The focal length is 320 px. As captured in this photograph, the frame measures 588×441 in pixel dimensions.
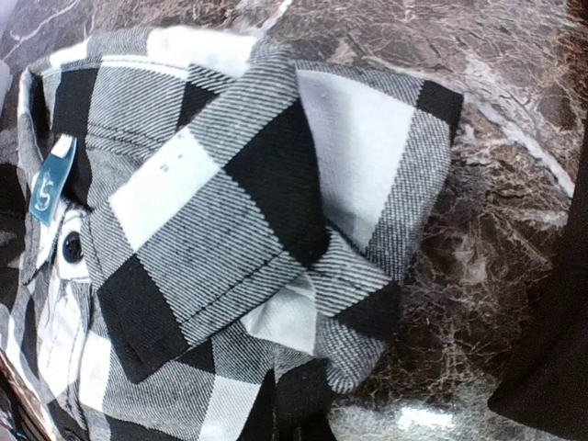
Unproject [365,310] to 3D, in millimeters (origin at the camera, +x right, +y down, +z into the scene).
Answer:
(19, 21, 71)

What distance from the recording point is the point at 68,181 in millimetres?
124

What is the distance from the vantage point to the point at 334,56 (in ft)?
0.36

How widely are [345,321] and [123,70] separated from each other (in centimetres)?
12.1

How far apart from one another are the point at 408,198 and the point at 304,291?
36 mm

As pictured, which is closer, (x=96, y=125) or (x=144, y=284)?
(x=144, y=284)

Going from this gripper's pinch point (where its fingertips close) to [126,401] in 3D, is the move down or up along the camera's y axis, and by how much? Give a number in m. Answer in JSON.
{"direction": "down", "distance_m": 0.027}

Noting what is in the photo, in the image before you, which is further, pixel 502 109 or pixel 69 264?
pixel 69 264

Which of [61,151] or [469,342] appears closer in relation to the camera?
[469,342]

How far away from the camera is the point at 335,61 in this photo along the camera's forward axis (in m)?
0.11

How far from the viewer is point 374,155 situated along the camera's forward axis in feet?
0.26

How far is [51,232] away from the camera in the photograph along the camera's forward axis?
12.1 cm

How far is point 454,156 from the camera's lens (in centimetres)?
9.4

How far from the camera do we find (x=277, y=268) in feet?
0.24

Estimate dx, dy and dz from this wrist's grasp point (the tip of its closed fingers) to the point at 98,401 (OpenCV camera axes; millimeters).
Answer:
(-89, 34, 20)

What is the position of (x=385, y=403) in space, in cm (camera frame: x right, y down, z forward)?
(3.8, 6.9, 10.1)

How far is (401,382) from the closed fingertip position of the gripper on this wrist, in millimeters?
43

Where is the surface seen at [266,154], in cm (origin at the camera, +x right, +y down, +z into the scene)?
(-0.4, -1.5, 7.0)

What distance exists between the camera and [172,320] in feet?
0.26

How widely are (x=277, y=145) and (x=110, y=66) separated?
94 millimetres

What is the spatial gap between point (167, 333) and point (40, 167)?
4.46 inches

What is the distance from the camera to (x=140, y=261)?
81 mm

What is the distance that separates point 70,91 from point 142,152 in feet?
0.21

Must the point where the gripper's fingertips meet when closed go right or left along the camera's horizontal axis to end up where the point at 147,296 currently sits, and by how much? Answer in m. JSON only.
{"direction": "left", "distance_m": 0.039}

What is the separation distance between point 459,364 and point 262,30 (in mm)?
154
